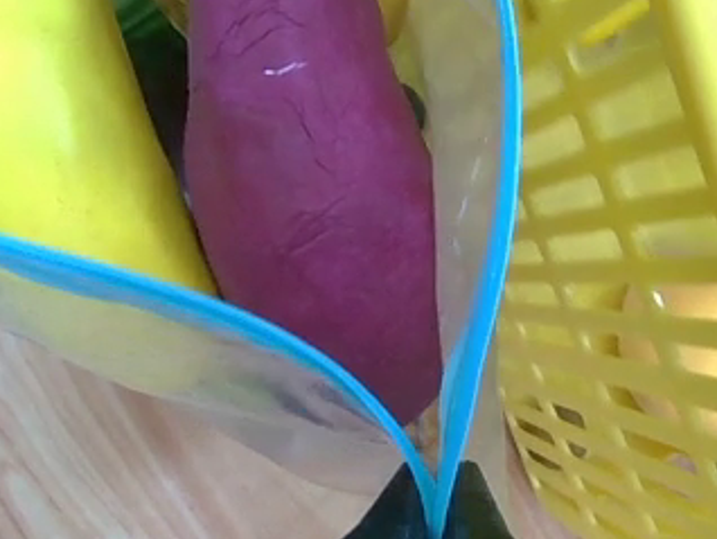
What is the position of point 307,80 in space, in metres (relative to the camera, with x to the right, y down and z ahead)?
(-0.007, -0.029, 0.143)

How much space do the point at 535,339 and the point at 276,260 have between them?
16.7 cm

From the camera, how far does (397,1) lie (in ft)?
0.581

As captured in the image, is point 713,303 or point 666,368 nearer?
point 713,303

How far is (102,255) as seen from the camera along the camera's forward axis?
0.154 m

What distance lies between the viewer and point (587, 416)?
27.4cm

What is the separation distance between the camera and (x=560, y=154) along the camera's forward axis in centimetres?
22.1

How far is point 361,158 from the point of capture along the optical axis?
144 millimetres

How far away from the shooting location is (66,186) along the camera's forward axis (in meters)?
0.152

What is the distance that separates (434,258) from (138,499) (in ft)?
0.723

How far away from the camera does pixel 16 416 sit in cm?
32.2

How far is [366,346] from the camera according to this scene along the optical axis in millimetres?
150

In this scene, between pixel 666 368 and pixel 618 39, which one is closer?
pixel 618 39

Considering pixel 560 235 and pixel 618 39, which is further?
pixel 560 235

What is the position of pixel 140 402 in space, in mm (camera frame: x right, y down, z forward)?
(-79, 50, 333)

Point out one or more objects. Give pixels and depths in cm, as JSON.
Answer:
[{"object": "yellow banana", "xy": [3, 55], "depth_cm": 15.2}, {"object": "purple eggplant", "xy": [307, 125], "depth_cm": 14.3}]

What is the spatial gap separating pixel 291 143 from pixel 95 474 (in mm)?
224
